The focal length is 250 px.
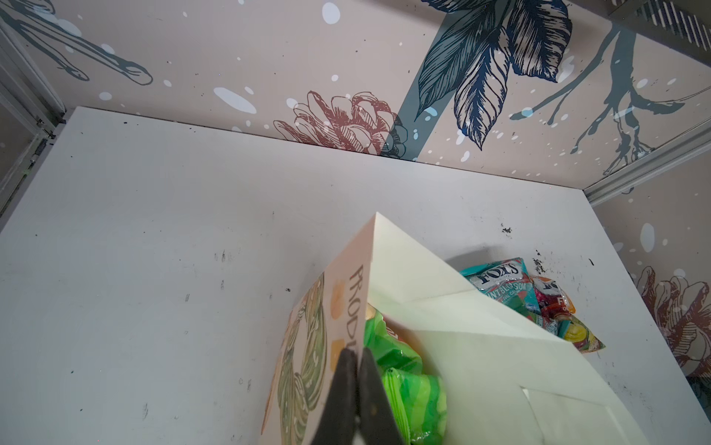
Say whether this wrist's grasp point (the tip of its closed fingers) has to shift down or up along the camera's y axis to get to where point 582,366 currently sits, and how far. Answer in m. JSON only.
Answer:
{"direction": "down", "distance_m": 0.036}

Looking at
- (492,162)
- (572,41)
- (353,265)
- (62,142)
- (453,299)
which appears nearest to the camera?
(353,265)

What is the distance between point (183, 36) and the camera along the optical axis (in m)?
0.33

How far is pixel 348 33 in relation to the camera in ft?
1.15

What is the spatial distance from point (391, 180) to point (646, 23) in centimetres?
34.9

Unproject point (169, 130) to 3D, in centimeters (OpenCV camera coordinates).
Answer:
(-30.0, -13.1, 40.6)

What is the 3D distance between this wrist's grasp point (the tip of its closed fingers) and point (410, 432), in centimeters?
16.0

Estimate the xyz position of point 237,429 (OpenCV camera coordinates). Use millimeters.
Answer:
(-127, 216, 272)

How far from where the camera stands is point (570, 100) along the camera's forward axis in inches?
18.56

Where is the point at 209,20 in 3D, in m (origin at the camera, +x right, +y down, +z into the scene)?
(-0.186, -0.235, 0.320)

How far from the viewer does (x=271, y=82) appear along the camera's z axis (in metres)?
0.40

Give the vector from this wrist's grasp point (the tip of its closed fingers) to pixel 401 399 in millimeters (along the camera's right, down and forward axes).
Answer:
(38, 84, 104)

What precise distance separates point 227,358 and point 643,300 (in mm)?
849

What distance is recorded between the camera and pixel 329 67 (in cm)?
38.4

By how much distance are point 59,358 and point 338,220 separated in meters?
0.35

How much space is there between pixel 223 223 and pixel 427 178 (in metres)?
0.40

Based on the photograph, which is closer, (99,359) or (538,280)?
(99,359)

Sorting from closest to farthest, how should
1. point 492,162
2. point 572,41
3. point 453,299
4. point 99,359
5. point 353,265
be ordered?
point 353,265
point 453,299
point 99,359
point 572,41
point 492,162

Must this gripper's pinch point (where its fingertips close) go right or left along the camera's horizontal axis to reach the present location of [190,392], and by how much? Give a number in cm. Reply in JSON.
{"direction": "left", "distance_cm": 17.8}

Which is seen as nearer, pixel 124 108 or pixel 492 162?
pixel 124 108

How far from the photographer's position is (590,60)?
0.41 meters

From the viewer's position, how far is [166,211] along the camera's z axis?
0.35 meters

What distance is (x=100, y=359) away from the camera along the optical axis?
0.27 meters

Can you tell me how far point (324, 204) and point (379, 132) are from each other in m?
0.18

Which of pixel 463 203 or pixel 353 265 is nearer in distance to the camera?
pixel 353 265

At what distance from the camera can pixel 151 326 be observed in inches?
11.40

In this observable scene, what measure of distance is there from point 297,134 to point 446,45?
0.929ft
